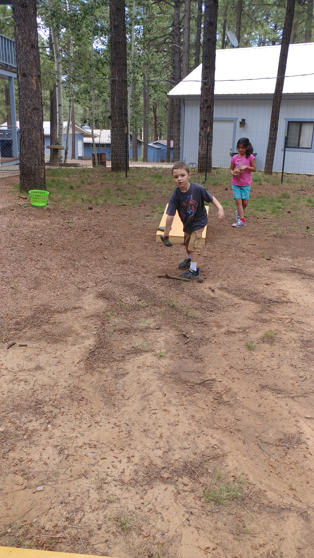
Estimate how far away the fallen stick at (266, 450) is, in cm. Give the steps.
Edges: (257, 442), (275, 459)
Physical size ≈ 14.8 cm
Size in the image = √((275 − 257)² + (459 − 442)²) = 25 px
Focal length ≈ 420 px
Distance = focal length × physical size / size in the image = 420 × 14.8 / 25 = 248.6 cm
